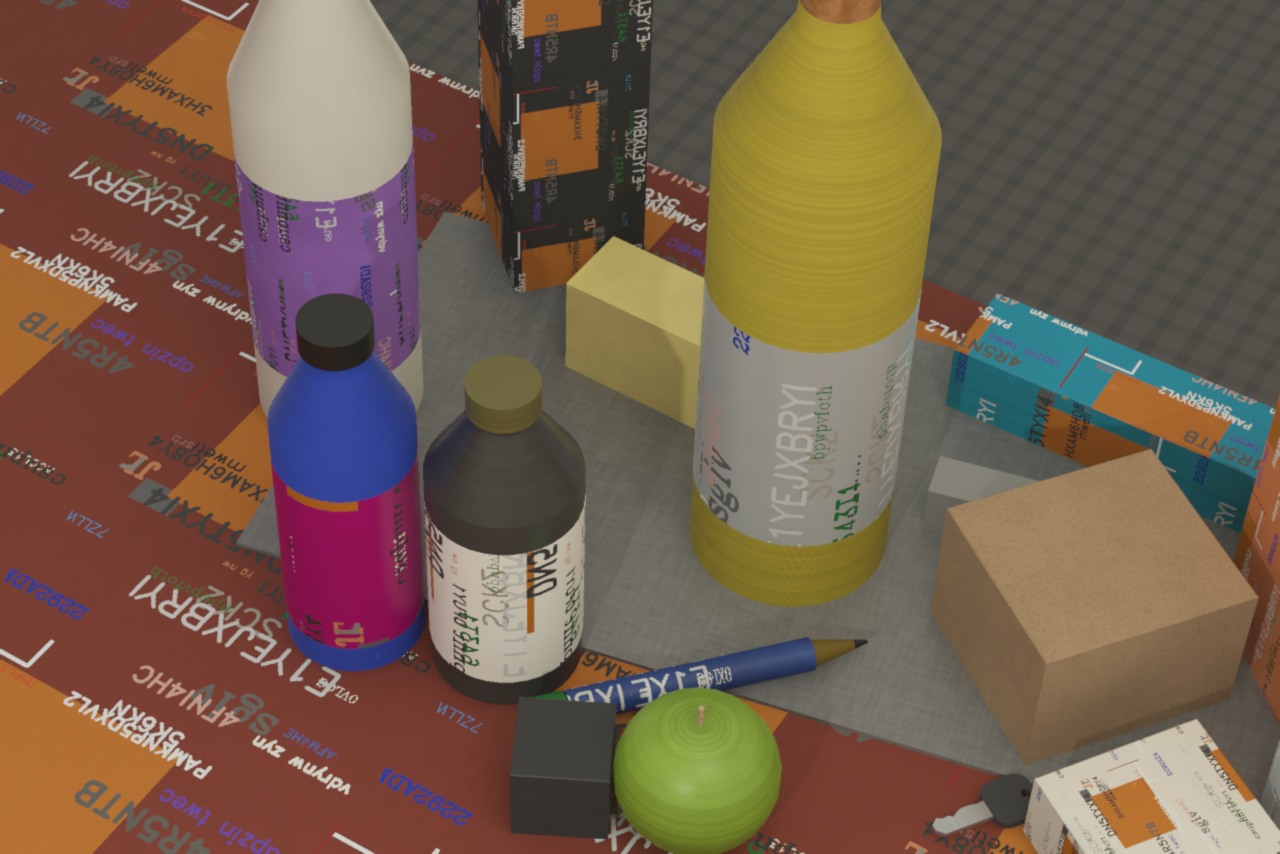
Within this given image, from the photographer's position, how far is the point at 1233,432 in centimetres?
122.1

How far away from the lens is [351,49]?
1.109m

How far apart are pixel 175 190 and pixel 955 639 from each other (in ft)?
1.536

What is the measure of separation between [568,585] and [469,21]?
69.66 inches

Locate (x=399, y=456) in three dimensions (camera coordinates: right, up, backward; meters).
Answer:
(-0.095, -0.012, -1.084)

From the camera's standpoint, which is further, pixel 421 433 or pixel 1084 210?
pixel 1084 210

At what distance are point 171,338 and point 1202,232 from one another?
60.14 inches

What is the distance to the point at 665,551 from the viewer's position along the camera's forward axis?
47.79 inches

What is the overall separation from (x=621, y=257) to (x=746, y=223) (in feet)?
0.732

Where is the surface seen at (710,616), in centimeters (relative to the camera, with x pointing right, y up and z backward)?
(3.1, -8.2, -118.9)

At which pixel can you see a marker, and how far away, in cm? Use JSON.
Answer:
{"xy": [713, 673], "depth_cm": 114.9}

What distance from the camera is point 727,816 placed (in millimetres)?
1067

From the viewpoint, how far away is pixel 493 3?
1.240m

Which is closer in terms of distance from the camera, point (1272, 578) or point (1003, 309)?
point (1272, 578)

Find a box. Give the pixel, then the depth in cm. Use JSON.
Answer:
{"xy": [1090, 605], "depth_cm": 110.9}

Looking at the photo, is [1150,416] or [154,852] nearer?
[154,852]

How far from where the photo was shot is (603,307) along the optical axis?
124.9 cm

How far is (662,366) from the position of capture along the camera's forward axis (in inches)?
49.27

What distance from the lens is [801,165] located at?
102.3 cm
